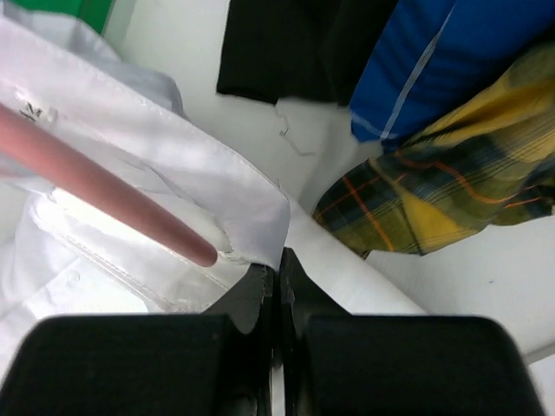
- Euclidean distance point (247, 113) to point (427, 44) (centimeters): 28.5
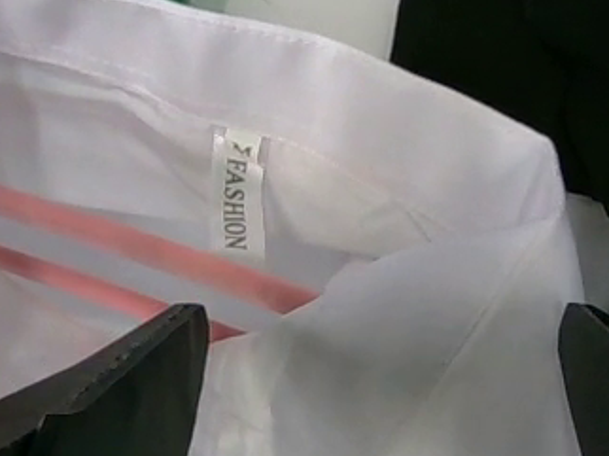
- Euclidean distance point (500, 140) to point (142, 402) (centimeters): 10.5
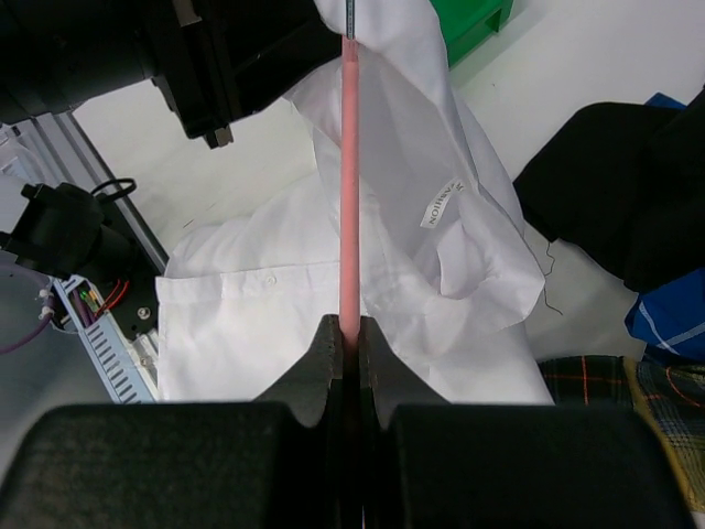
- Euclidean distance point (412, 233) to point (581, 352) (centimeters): 26.6
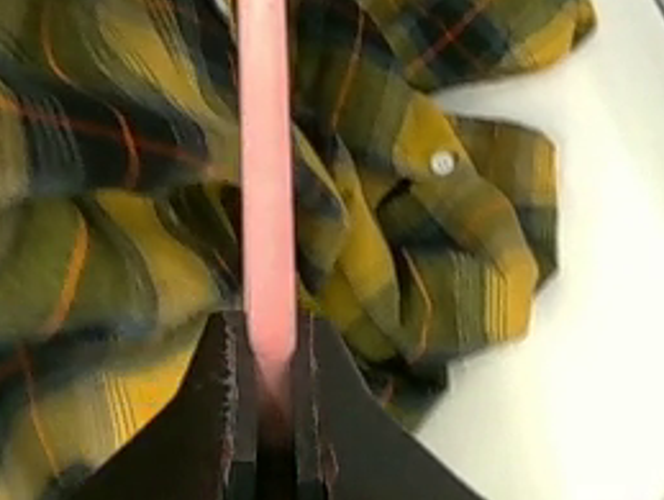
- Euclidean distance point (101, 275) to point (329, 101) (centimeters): 29.8
